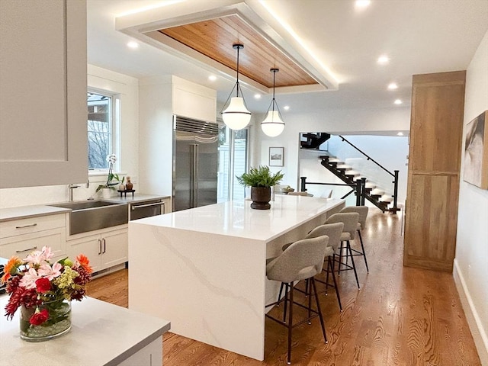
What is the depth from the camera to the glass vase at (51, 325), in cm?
108.2
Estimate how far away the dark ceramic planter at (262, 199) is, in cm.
370.7
